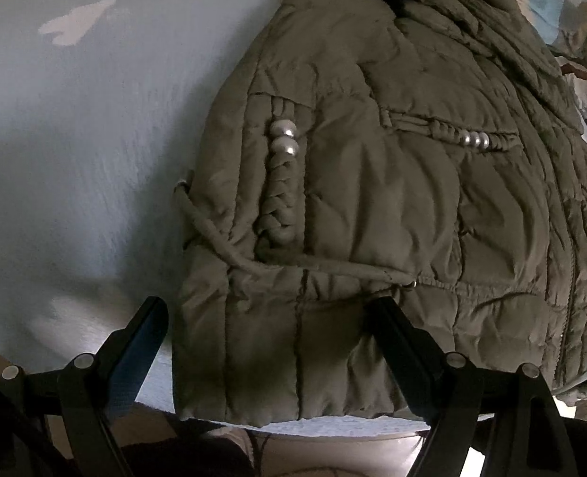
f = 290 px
The segment joining the pale blue bed at (36, 142) and the olive quilted jacket at (391, 198) has a length of 21.7 centimeters.
Going straight from the surface at (130, 309) to the surface at (123, 351) covers 5.5 centimeters.
Depth-wise, of the pale blue bed at (36, 142) and the surface at (118, 385), the nearer is the surface at (118, 385).
The olive quilted jacket at (391, 198) appears at a camera distance of 12.0 centimeters.
Comparing the surface at (253, 280) with the surface at (130, 309), the object at greater depth is the surface at (130, 309).
The camera depth at the surface at (397, 256) is 11.6 centimeters.
The estimated distance from the surface at (216, 19) to the surface at (358, 169) is 20.3 centimeters.
The distance of the surface at (253, 280) from the surface at (118, 385) is about 5.6 centimeters.
